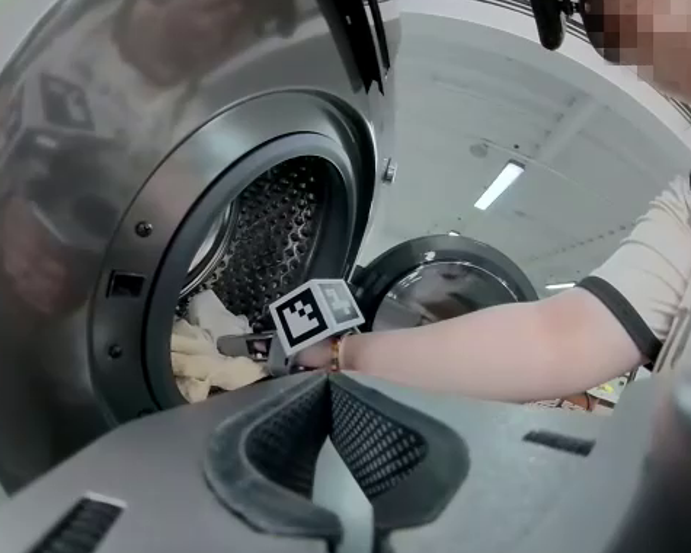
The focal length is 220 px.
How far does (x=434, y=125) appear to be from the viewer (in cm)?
220.0

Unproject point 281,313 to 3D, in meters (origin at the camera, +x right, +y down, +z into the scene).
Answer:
(-0.074, 0.044, 0.248)

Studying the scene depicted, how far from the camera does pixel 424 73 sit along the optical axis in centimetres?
156.4

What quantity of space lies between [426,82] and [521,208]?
2.512m

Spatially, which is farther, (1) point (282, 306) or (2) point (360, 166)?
(2) point (360, 166)

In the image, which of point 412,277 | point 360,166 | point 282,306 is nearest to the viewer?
point 282,306

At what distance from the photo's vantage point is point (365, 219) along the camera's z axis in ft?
1.439

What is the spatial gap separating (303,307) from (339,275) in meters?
0.254

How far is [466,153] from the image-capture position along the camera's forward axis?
2432 millimetres

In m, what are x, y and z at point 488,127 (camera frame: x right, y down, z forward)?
(1.563, -1.566, 1.869)

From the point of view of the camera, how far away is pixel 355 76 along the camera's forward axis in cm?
17.4

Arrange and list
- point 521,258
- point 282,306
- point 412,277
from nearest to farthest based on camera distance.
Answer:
point 282,306 < point 412,277 < point 521,258

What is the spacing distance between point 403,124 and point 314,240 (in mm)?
2717

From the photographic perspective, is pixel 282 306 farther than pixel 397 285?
No

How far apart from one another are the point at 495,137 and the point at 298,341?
2.923m

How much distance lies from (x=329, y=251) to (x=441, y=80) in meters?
2.296

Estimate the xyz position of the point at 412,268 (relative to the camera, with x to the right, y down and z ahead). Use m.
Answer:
(0.150, -0.017, 0.487)

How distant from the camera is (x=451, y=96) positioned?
1705mm

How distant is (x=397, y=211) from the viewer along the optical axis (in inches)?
206.27

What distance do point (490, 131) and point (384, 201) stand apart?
305.5cm

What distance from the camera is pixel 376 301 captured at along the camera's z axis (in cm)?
50.3

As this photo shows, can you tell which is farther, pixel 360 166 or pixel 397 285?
pixel 397 285

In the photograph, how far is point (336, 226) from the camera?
463 mm
